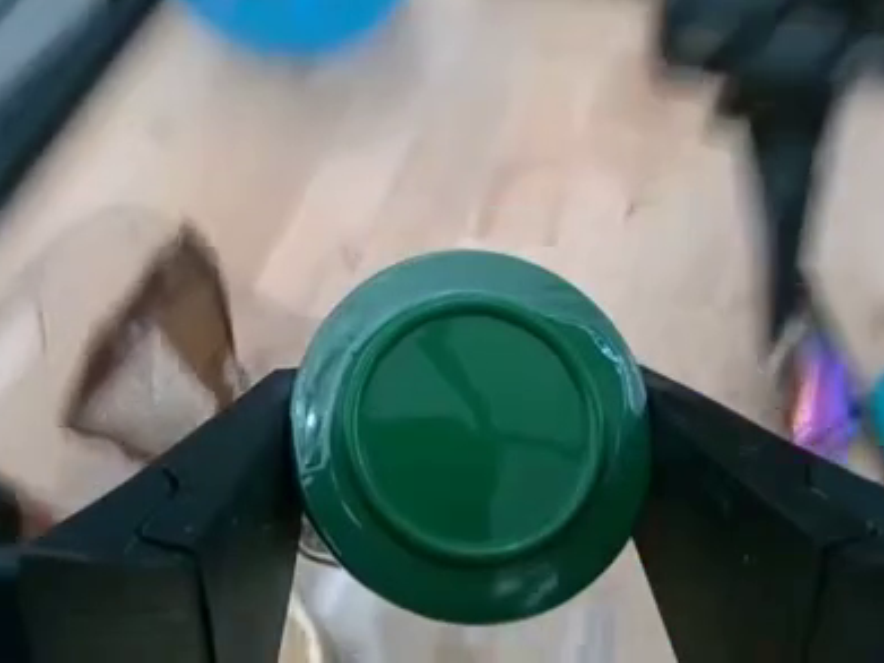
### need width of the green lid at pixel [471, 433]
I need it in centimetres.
4.2 cm

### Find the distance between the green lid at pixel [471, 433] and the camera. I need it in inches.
3.5 in

